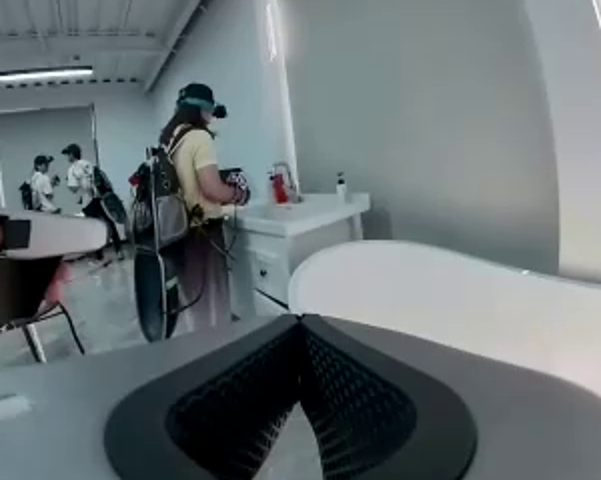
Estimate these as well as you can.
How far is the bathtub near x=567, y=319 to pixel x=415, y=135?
0.93 metres

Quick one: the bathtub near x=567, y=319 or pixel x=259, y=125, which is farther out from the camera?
Pixel x=259, y=125

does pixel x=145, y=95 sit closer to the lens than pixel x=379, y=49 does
No

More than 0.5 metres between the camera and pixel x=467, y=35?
Yes

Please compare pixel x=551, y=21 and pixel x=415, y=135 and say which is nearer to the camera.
Pixel x=551, y=21

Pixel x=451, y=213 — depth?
1.23 metres

